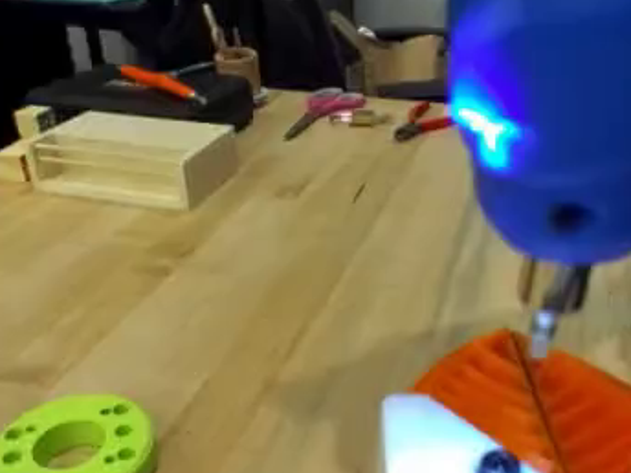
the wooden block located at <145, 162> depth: 0.653 m
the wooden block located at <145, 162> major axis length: 0.211 m
